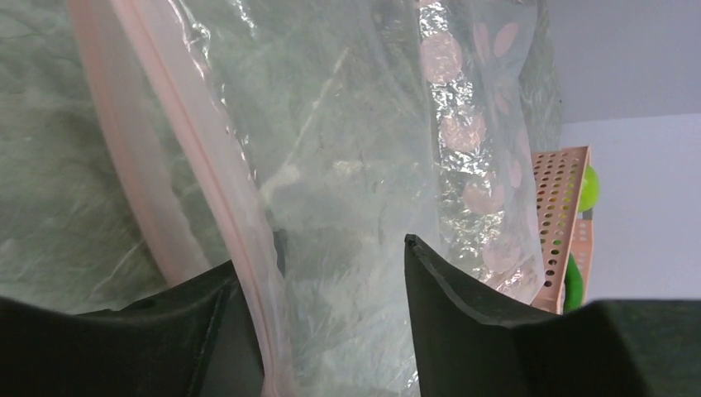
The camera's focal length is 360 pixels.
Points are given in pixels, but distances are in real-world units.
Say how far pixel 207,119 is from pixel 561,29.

0.715m

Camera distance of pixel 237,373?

About 0.094m.

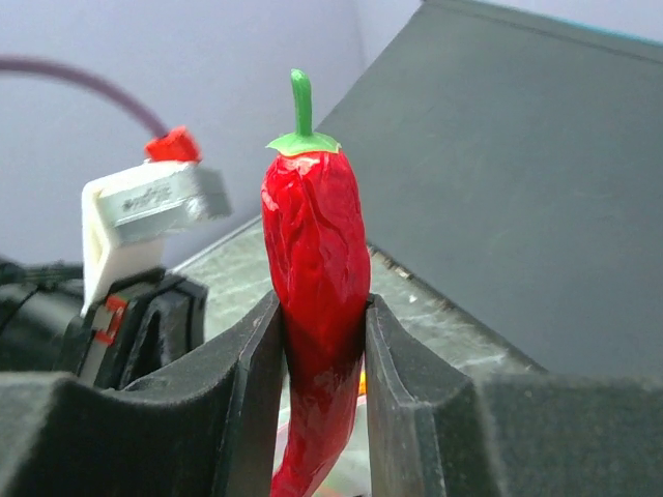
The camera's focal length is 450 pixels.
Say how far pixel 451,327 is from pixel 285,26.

0.554m

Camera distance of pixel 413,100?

About 0.466m.

